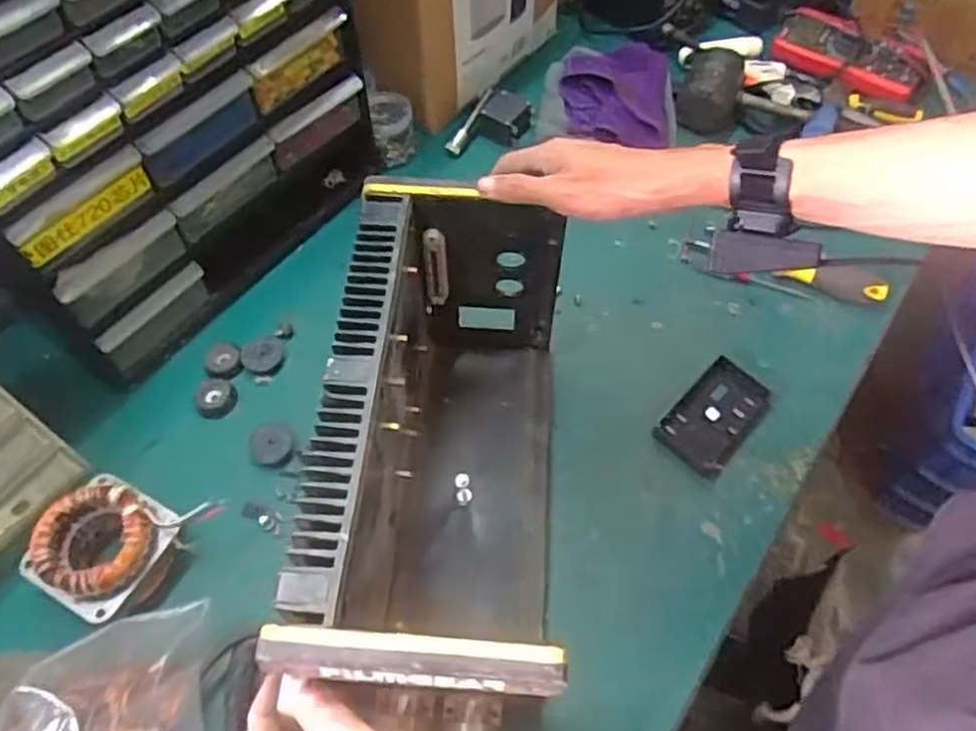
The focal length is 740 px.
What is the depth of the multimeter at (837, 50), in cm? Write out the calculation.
Edge pixels: (779, 29), (921, 82)
True span ≈ 20.1 cm
Span in pixels = √((921 − 779)² + (82 − 29)²) = 152 px
Distance from the camera = focal length × true span ÷ span in pixels = 740 × 20.1 ÷ 152 = 97.9 cm
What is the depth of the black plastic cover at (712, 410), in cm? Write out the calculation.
Edge pixels: (748, 372), (679, 460)
True span ≈ 10.5 cm
Span in pixels = √((748 − 679)² + (460 − 372)²) = 112 px
Distance from the camera = focal length × true span ÷ span in pixels = 740 × 10.5 ÷ 112 = 69.4 cm
